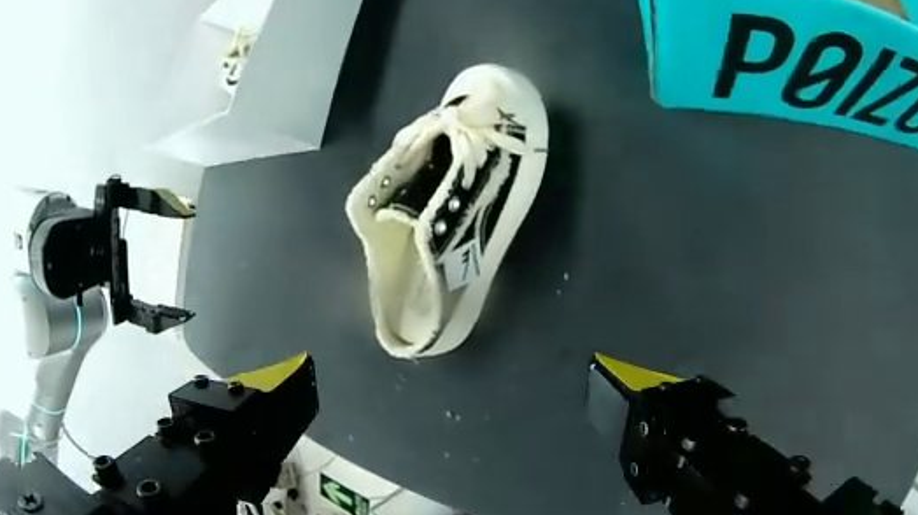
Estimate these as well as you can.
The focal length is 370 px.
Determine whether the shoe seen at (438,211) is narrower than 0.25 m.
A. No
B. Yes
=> B. Yes
